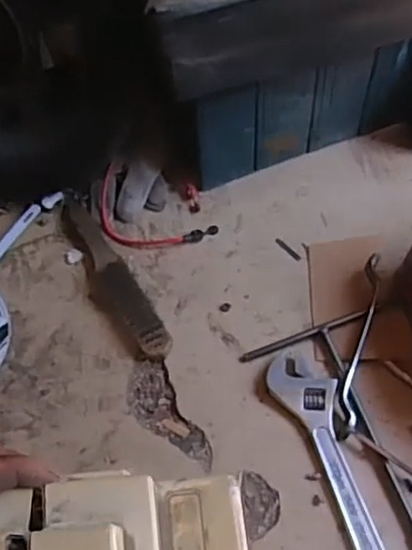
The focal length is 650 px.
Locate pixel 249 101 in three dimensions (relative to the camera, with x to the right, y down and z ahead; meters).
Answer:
(0.053, -0.199, 0.806)

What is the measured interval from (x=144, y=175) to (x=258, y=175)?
6.06 inches

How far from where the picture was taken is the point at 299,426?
70.9cm

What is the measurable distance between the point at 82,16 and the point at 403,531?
649 mm

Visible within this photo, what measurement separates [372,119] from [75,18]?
1.311ft

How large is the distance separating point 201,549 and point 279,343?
0.438 meters

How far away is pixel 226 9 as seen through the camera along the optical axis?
26.11 inches

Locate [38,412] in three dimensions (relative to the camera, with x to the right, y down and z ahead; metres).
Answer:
(-0.196, 0.162, 0.747)

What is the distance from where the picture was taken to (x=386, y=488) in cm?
66.5

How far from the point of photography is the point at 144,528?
333mm

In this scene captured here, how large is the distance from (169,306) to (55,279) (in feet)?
0.505

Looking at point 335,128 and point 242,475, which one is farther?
point 335,128

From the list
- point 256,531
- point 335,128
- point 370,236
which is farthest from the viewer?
point 335,128

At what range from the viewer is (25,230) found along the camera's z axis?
0.880 meters

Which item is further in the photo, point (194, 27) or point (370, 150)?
point (370, 150)

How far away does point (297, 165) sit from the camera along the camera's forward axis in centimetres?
91.7

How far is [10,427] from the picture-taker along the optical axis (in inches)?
29.20

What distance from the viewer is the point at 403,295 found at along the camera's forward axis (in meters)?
0.758

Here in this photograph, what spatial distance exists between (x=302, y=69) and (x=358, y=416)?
40.3 cm

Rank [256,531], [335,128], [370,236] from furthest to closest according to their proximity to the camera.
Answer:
[335,128] > [370,236] > [256,531]

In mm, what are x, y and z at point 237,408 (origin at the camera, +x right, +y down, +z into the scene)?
(36, 155, 730)

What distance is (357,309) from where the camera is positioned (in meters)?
0.768

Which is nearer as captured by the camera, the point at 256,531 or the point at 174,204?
the point at 256,531
